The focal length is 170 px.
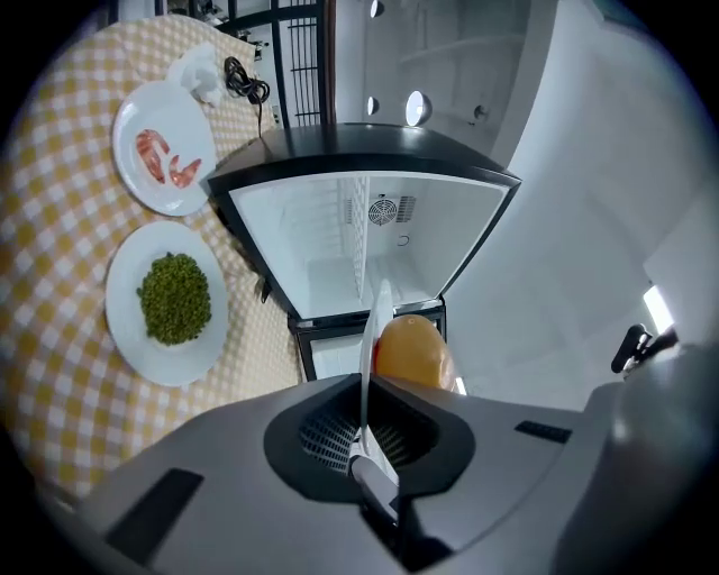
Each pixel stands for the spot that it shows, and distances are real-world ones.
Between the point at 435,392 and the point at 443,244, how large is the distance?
17.08 inches

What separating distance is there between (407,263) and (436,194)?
0.863ft

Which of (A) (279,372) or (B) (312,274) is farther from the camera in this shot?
(B) (312,274)

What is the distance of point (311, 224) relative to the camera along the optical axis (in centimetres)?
46.9

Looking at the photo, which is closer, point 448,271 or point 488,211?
point 488,211

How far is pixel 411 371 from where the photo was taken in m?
0.114

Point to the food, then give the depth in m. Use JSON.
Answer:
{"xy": [415, 352], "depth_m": 0.119}

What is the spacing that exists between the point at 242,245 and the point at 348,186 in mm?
297

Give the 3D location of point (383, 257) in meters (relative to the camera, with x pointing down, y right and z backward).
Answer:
(-0.116, 0.082, -0.613)

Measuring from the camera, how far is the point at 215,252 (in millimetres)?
187

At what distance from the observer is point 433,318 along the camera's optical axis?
50.5 centimetres

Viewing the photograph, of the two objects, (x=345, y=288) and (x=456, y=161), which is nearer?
(x=456, y=161)

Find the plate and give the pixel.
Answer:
(379, 327)

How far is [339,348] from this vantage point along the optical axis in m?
0.451

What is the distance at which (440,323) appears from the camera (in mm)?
517

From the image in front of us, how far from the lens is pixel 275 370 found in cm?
34.0

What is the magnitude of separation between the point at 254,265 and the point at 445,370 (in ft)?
1.142

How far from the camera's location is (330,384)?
87mm

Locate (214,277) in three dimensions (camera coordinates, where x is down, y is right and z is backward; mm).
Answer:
(-15, -195, -183)
